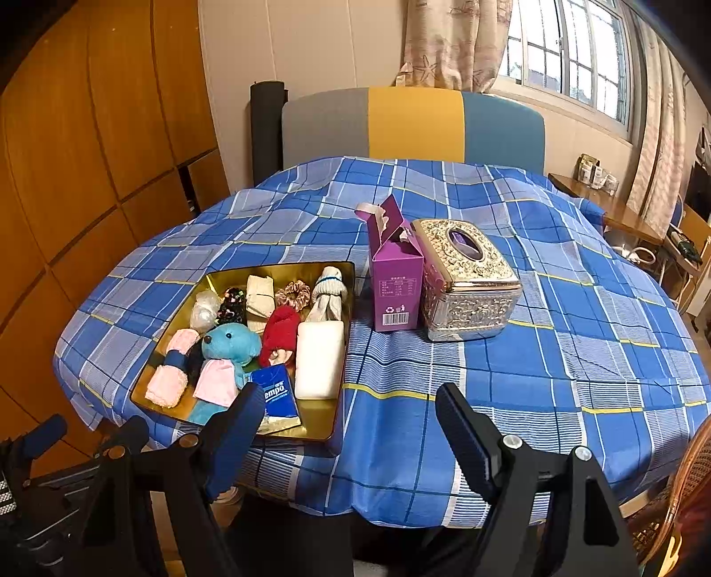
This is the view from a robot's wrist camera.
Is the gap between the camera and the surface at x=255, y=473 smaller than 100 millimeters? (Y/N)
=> N.
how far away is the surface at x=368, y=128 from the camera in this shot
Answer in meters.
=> 0.900
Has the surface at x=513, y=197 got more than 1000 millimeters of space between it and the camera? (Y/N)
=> N.
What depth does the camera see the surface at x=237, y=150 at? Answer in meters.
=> 1.262
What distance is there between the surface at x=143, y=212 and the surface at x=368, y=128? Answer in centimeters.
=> 97.0
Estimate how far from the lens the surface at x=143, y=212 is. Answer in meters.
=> 0.832
